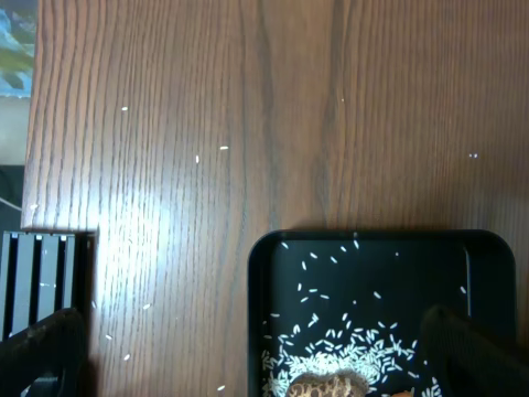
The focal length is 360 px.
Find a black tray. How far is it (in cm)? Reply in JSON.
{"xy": [417, 266], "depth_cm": 28.6}
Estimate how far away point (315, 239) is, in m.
0.29
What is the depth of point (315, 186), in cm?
29.5
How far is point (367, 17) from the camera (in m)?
0.30
